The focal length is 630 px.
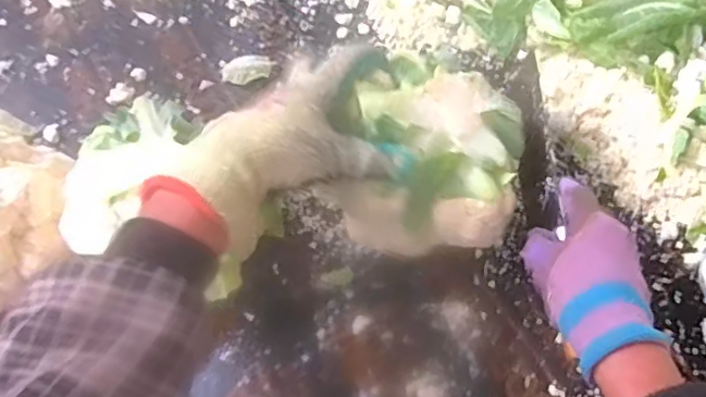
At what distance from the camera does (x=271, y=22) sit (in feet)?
2.388

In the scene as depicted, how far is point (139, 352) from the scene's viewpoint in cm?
34.1

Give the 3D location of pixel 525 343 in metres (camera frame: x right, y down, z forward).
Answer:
(0.148, 0.123, 0.516)

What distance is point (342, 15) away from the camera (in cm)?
72.0

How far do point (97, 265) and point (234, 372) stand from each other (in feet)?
0.724

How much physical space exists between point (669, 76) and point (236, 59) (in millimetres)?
447

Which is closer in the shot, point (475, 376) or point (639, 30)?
point (475, 376)

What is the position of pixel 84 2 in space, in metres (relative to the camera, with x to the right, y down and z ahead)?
(-0.291, -0.220, 0.781)

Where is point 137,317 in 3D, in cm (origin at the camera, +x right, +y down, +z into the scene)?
(-10.4, 6.0, 34.6)

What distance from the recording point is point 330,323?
557mm

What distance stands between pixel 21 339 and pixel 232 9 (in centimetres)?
48.8

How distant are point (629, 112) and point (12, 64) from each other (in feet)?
2.106

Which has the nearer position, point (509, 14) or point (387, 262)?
point (387, 262)

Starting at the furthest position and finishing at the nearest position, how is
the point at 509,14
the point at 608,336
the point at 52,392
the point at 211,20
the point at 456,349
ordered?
the point at 211,20, the point at 509,14, the point at 456,349, the point at 608,336, the point at 52,392

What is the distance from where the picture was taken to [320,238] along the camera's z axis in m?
0.593

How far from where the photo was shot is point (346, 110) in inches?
18.56

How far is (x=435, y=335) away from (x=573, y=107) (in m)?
0.267

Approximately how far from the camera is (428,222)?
48.1cm

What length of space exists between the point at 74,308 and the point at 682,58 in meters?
0.539

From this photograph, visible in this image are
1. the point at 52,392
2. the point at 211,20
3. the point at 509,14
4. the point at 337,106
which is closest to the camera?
the point at 52,392

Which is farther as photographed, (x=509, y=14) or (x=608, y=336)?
(x=509, y=14)

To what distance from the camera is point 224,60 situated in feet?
2.337

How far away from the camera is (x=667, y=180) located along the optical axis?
547mm
